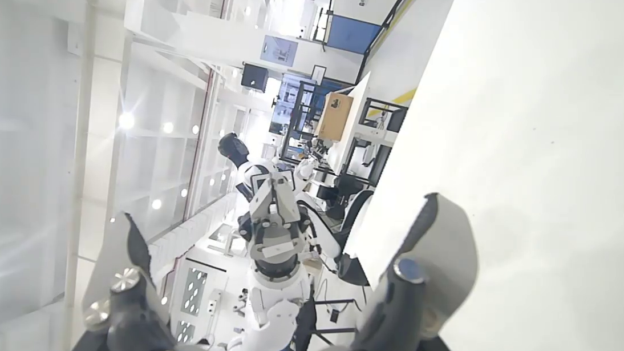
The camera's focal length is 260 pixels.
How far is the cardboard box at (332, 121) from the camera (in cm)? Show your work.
Actual size ≈ 32.8 cm
Opposite edges: (327, 139), (341, 93)
Size in pixels = √((341 - 327)² + (139 - 93)²) = 48 px
Distance = focal length × actual size / size in pixels = 260 × 32.8 / 48 = 177.7 cm
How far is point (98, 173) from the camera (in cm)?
333.3
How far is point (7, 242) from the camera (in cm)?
291.7
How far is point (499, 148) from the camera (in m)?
0.258
